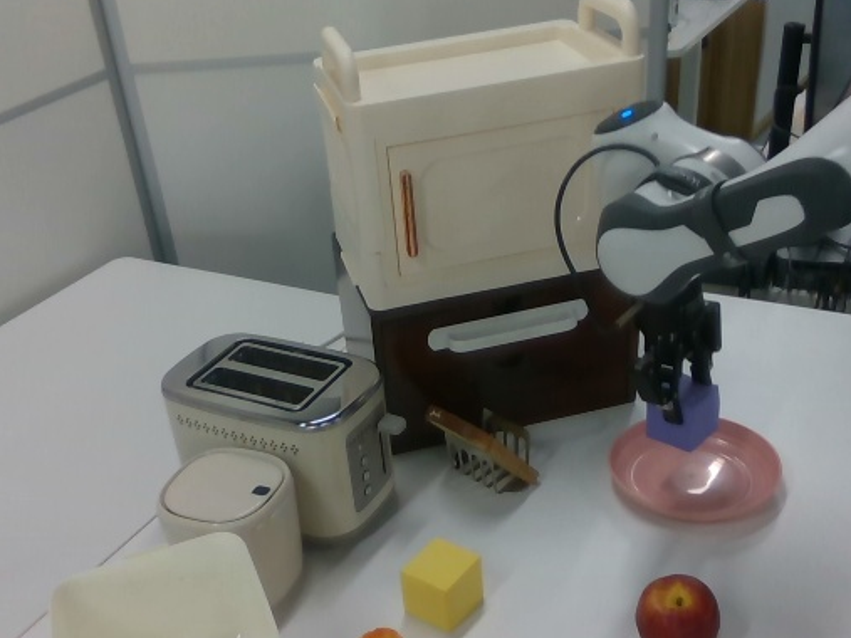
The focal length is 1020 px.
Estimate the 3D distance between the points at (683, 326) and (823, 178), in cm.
34.2
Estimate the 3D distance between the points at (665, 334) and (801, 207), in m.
0.337
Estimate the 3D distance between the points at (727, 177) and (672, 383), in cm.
27.7
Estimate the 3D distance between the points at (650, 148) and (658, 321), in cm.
19.5
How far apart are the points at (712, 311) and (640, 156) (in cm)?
24.7
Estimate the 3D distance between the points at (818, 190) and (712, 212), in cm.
9.0
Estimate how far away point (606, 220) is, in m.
0.905
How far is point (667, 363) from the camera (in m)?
1.106
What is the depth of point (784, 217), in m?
0.771
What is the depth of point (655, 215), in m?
0.862
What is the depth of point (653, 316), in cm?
106.6
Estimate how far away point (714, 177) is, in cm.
90.2
